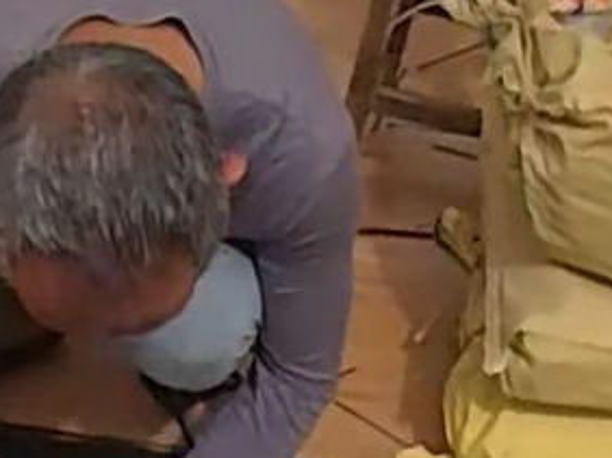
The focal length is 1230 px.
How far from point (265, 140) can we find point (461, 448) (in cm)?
49.2

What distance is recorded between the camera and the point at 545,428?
50.52 inches

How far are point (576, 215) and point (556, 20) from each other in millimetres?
214

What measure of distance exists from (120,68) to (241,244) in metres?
0.30

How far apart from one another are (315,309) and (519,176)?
265 mm

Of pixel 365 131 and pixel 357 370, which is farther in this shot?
pixel 365 131

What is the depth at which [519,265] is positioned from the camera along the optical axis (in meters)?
1.31

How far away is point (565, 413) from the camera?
1268 millimetres

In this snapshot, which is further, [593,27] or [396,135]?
[396,135]

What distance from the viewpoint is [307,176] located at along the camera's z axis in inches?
40.87

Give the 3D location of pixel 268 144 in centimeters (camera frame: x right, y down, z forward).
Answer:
(-3.0, -6.9, 101.6)

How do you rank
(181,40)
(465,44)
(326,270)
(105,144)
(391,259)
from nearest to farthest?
(105,144) < (181,40) < (326,270) < (391,259) < (465,44)

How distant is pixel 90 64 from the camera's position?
0.81m

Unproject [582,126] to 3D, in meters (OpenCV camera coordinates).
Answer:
(0.258, -0.095, 1.130)

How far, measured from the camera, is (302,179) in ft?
3.40

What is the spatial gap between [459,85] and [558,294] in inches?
46.90

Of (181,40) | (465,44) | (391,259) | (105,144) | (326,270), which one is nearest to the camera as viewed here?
(105,144)

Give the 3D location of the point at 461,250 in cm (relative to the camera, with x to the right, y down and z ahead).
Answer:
(20.8, 2.9, 164.4)

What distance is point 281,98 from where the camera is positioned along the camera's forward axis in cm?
100.3

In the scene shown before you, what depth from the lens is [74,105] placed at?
0.77 metres

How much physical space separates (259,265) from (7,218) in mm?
336

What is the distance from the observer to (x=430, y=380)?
1.58 metres
